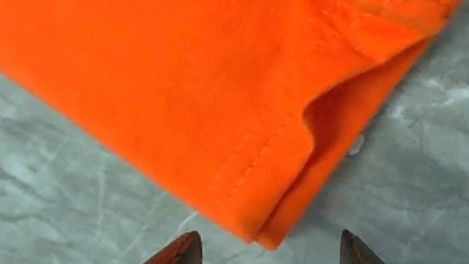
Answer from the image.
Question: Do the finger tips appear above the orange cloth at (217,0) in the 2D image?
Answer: no

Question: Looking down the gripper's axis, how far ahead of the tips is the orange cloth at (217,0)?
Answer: 46 millimeters

